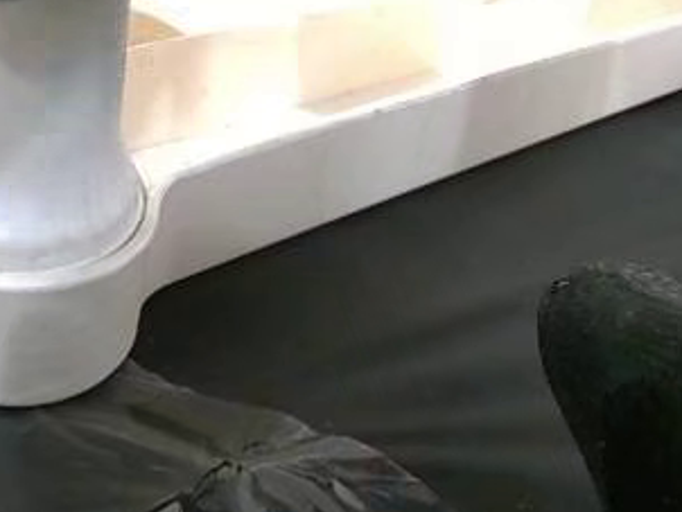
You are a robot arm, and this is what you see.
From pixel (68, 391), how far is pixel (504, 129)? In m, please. 0.173 metres or so.
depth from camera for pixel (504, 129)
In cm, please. 30.6 centimetres from the camera.
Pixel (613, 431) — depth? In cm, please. Looks like 9.1 centimetres.
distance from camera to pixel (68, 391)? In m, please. Somewhere near 0.194 metres.
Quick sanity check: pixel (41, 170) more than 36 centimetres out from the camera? no
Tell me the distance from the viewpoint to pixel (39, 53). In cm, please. Pixel (39, 53) sits about 14.7 centimetres away.
